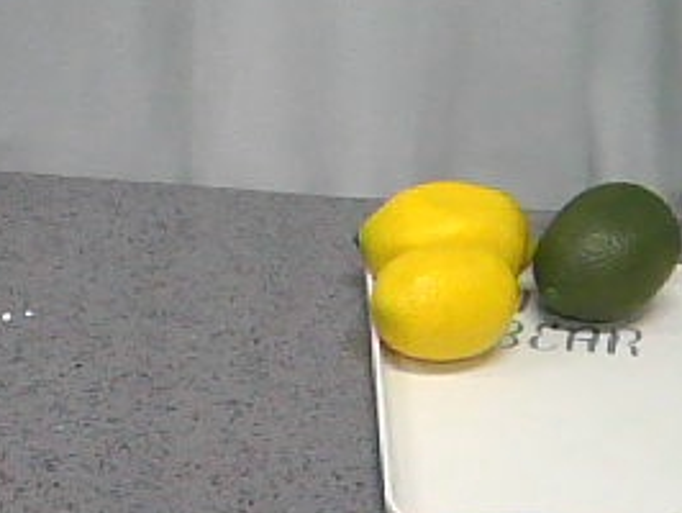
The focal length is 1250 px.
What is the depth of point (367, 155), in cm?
77.8
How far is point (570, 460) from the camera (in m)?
0.560
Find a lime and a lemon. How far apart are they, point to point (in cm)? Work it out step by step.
Lime: at (611, 244), depth ~ 62.8 cm
Lemon: at (442, 301), depth ~ 59.0 cm
Offset in the image plane ~ 9.6 cm
Depth offset = 62.8 - 59.0 = 3.8 cm
Total distance = sqrt(offset in the image plane**2 + depth offset**2) = sqrt(9.6**2 + 3.8**2) = 10.3 cm
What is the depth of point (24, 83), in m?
0.753
